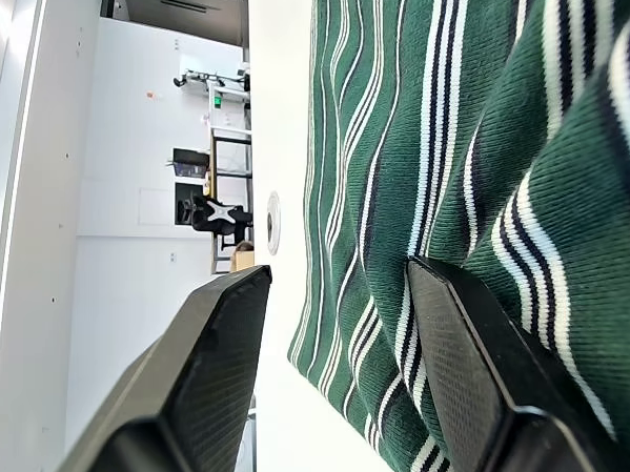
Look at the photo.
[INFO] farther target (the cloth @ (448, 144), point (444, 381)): cloth @ (448, 144)
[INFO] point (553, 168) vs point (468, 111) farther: point (468, 111)
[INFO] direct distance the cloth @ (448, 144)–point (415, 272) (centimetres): 4
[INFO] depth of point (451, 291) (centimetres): 7
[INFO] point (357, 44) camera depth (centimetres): 15
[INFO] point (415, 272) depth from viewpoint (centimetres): 9
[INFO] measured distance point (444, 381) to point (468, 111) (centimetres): 7
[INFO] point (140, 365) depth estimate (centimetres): 6
